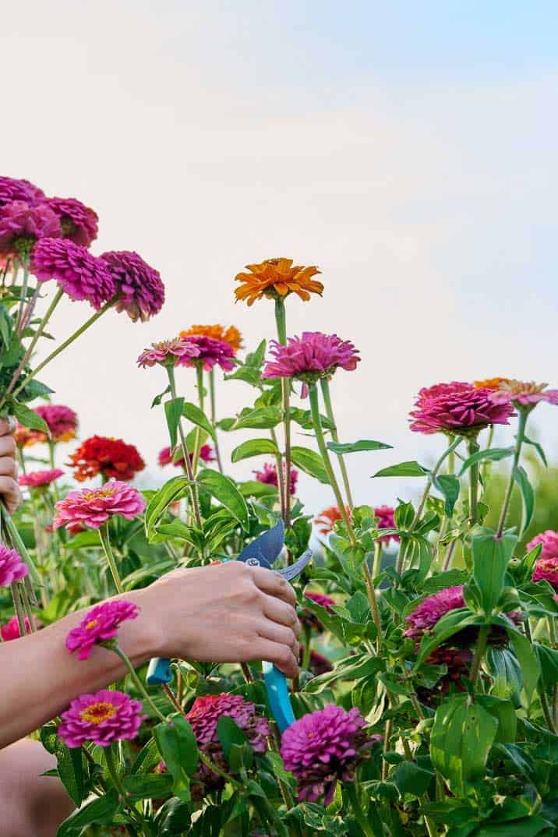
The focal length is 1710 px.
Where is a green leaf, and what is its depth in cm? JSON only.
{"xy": [357, 446], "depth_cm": 141.8}
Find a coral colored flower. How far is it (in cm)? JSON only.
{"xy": [457, 409], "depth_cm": 141.6}
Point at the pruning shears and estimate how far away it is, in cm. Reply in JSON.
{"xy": [272, 674], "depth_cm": 142.5}
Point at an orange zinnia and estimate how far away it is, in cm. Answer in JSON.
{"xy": [277, 280], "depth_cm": 157.0}
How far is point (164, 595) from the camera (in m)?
1.353
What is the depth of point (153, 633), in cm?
132.9
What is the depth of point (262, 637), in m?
1.373
